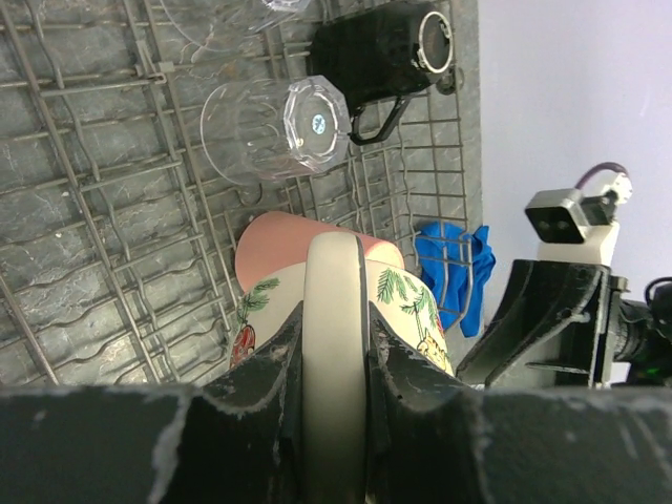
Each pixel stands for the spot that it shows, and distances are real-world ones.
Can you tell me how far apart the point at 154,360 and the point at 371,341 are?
0.280m

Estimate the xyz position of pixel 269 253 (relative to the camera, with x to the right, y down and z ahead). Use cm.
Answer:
(-5.9, 0.2, 33.3)

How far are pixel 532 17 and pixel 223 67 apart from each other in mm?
537

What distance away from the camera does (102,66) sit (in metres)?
0.266

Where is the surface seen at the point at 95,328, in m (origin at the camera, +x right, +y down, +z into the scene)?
(-0.175, 0.054, 0.287)

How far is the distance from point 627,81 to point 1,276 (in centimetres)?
75.0

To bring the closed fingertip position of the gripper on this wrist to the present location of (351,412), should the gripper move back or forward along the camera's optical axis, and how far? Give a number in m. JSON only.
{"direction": "back", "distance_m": 0.060}

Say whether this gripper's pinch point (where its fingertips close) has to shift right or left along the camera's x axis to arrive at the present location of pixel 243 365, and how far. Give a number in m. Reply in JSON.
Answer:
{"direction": "left", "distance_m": 0.019}

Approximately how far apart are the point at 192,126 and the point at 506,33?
0.572m

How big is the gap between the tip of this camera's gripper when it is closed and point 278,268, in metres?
0.181

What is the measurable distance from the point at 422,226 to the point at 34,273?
1.523ft

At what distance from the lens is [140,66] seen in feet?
0.929

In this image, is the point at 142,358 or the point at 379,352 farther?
the point at 142,358

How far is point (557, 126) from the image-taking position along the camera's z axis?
66.4 centimetres

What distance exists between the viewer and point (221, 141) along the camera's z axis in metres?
0.322

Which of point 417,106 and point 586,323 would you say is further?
point 417,106

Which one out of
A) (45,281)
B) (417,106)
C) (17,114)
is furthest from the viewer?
(417,106)

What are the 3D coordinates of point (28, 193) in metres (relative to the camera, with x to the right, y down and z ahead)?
(-0.192, -0.035, 0.248)

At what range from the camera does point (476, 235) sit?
73.2 centimetres

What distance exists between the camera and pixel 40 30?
0.241 m

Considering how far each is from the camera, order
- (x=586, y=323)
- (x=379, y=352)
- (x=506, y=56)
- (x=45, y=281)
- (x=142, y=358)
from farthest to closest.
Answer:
(x=506, y=56), (x=142, y=358), (x=586, y=323), (x=45, y=281), (x=379, y=352)

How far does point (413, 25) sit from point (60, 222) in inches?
11.45

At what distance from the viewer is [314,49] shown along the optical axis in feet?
1.269

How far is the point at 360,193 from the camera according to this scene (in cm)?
48.1

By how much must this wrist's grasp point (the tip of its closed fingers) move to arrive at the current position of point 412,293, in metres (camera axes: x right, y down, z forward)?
(0.029, -0.003, 0.005)

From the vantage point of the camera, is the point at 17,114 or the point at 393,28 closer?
the point at 17,114

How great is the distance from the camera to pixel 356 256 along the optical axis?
0.374 ft
